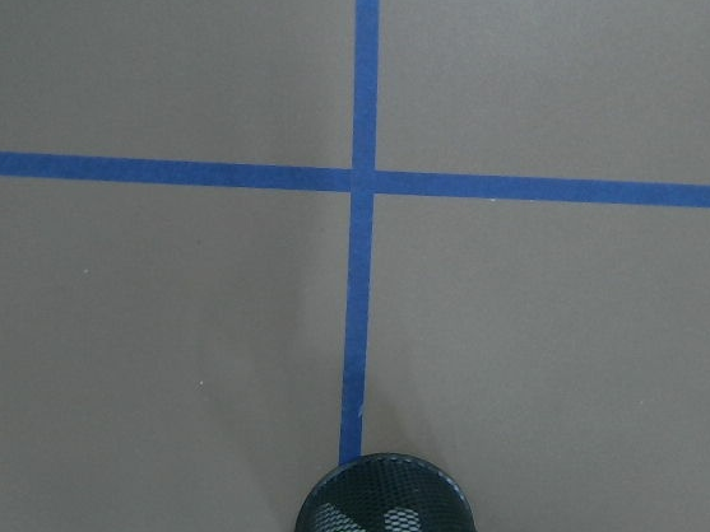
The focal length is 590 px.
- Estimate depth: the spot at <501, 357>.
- 266 mm
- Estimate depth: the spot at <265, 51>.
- 250 mm
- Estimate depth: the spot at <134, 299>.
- 256 mm
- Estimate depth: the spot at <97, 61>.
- 248 mm
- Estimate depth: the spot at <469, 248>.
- 261 mm
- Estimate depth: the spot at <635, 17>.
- 256 mm
